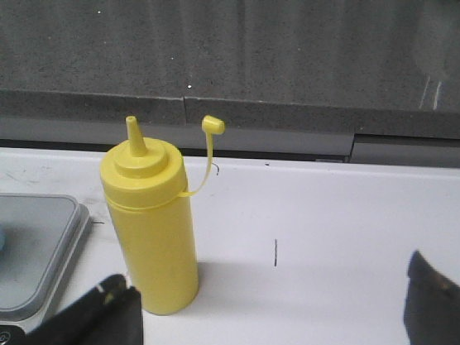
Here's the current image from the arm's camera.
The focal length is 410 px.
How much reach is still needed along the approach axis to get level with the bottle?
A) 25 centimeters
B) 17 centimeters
B
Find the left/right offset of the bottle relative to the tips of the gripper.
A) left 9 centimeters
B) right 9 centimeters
A
